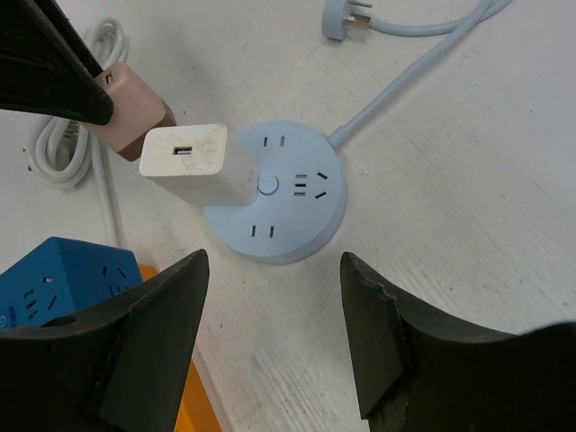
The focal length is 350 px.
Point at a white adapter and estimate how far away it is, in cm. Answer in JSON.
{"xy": [196, 162], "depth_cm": 19.6}
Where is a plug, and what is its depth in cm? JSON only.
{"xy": [338, 15], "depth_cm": 27.4}
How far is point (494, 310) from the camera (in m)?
0.214
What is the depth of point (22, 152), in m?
0.357
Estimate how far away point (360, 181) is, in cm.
25.8
